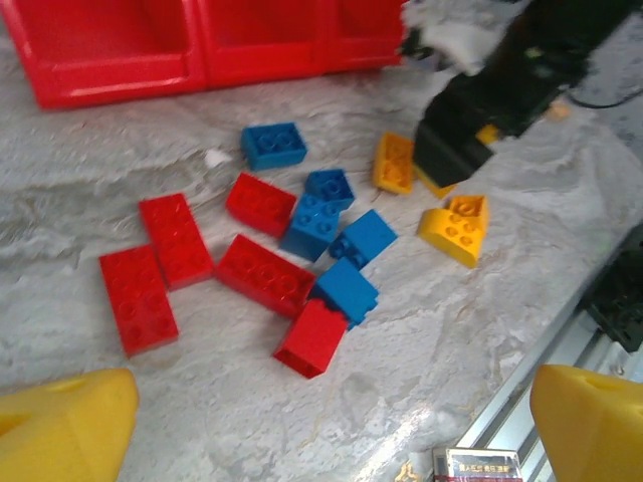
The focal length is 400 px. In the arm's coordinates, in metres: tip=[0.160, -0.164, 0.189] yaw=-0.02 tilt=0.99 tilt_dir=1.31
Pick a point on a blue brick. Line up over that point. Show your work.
Blue brick: pixel (271, 146)
Where the gripper would land: (230, 429)
Gap right in the image ≈ 0.006 m
Gap up in the image ≈ 0.215 m
Image right, in the arm's axes = (cos(yaw), sin(yaw)) = (cos(-0.02), sin(-0.02)) = (1.000, -0.020)
Image up, in the arm's axes = (-sin(yaw), cos(yaw)) = (0.020, 1.000)
Move = gap right · image right + gap up · image up = 0.006 · (1.000, -0.020) + 0.215 · (0.020, 1.000) = (0.010, 0.215) m
Goal = tip + move = (0.160, -0.164) + (0.010, 0.215) = (0.170, 0.051) m
Length of the move = √(0.010² + 0.215²) = 0.215 m
Lined up already (within 0.02 m)? 0.215 ≥ 0.02, so no
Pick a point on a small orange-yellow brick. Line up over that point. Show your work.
Small orange-yellow brick: pixel (394, 158)
Where the gripper would land: (230, 429)
Gap right in the image ≈ 0.121 m
Gap up in the image ≈ 0.234 m
Image right, in the arm's axes = (cos(yaw), sin(yaw)) = (cos(-0.02), sin(-0.02)) = (1.000, -0.020)
Image up, in the arm's axes = (-sin(yaw), cos(yaw)) = (0.020, 1.000)
Move = gap right · image right + gap up · image up = 0.121 · (1.000, -0.020) + 0.234 · (0.020, 1.000) = (0.126, 0.232) m
Goal = tip + move = (0.160, -0.164) + (0.126, 0.232) = (0.286, 0.068) m
Length of the move = √(0.126² + 0.232²) = 0.264 m
Lined up already (within 0.02 m)? 0.264 ≥ 0.02, so no
